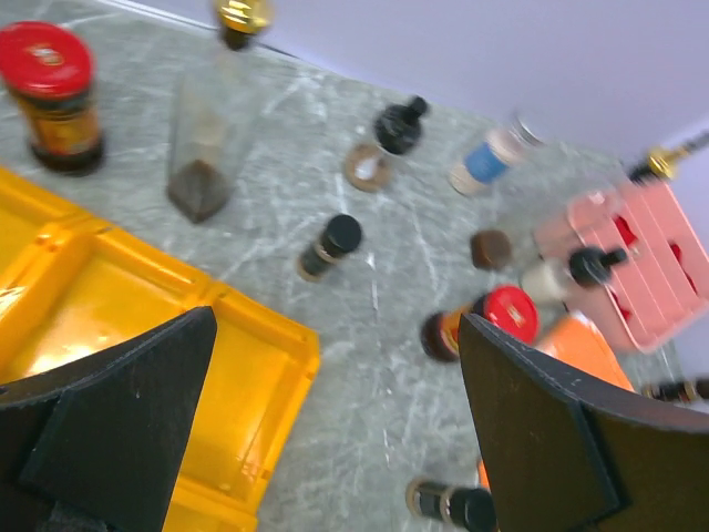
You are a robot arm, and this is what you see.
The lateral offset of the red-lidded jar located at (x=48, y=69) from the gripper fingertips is 229 mm left.
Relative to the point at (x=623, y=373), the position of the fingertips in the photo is higher.
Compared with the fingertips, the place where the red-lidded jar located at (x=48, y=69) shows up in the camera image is higher.
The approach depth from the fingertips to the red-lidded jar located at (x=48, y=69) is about 240 mm.
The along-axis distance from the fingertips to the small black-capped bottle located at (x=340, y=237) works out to 210 mm.
